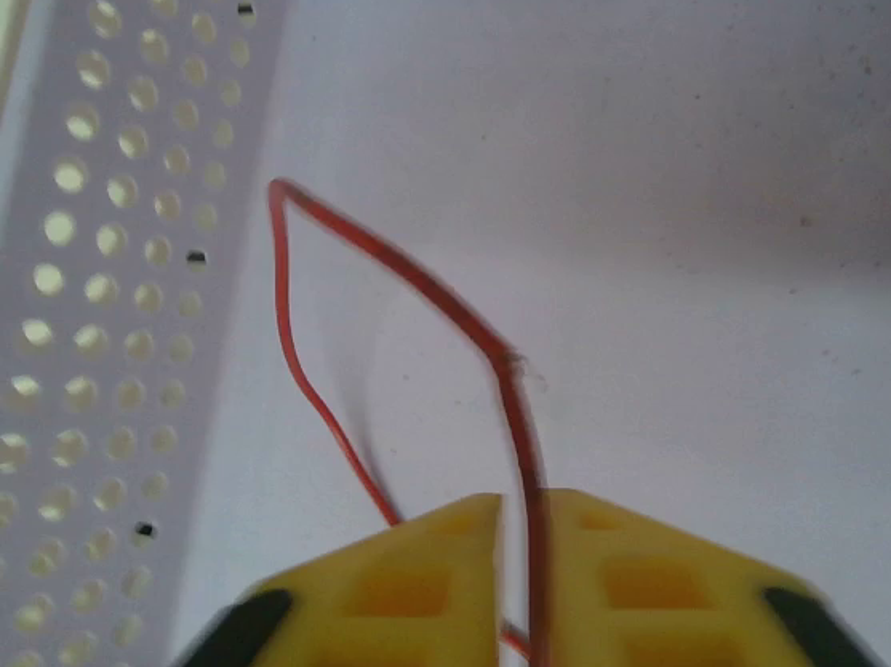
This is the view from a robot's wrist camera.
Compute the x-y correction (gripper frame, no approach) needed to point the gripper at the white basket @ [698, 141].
Right 5.2 centimetres and up 3.0 centimetres

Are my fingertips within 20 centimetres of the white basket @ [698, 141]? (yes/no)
Yes

